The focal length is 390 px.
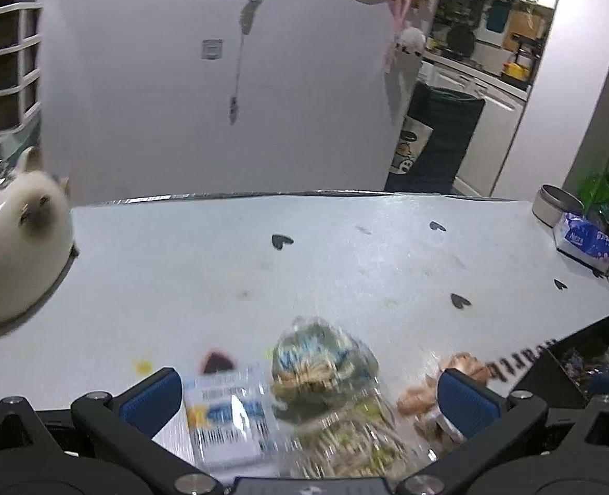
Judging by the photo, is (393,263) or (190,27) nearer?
(393,263)

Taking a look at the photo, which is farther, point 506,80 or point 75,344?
point 506,80

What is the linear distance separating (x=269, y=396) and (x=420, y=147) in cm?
130.4

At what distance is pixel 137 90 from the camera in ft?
3.00

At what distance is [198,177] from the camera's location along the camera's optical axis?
112.5 cm

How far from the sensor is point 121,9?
2.513 ft

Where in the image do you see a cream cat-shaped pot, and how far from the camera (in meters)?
(1, 261), 0.257 meters

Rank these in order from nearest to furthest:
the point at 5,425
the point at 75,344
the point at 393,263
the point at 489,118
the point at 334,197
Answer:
the point at 5,425
the point at 75,344
the point at 393,263
the point at 334,197
the point at 489,118

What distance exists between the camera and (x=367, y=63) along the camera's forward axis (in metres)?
1.09

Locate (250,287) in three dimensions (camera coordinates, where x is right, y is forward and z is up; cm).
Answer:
(-5.4, 39.0, -4.0)

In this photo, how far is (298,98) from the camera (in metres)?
1.09

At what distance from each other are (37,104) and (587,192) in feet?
7.70

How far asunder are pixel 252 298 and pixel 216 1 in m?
0.85

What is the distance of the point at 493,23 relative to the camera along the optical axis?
2.40 meters

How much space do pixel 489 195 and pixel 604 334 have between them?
2.02 metres

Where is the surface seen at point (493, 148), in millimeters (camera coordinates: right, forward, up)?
(1143, 2115, 624)

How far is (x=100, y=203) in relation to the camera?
41.13 inches

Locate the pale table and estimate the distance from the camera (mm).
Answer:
(337, 255), 462 mm

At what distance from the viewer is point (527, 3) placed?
5.497 ft
